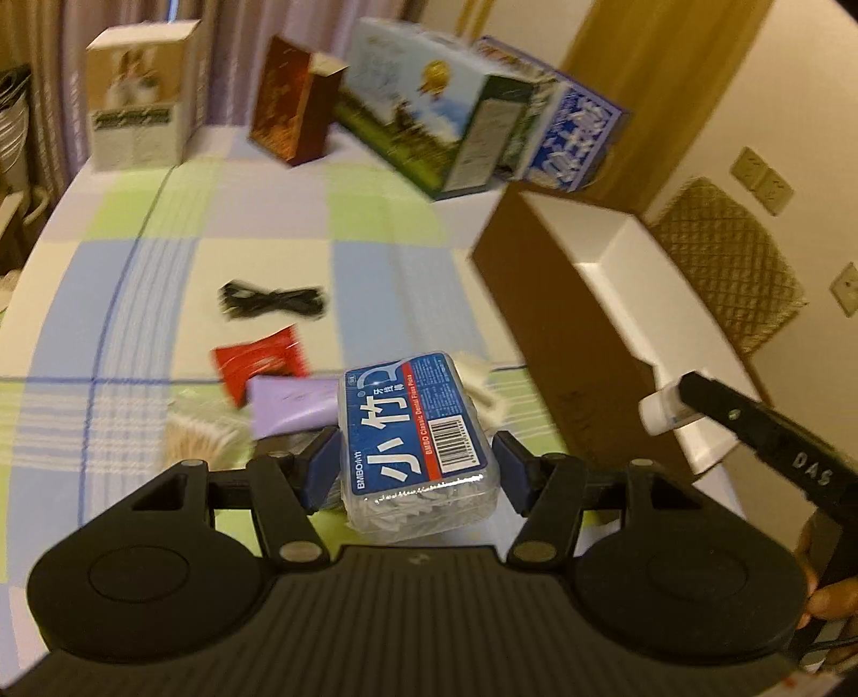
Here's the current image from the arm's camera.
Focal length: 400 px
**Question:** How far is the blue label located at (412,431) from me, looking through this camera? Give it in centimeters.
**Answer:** 14.3 cm

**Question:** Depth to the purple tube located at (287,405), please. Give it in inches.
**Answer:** 10.3 in

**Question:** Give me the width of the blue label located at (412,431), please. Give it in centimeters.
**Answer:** 4.5 cm

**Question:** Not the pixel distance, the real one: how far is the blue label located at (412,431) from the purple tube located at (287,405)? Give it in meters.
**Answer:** 0.147 m

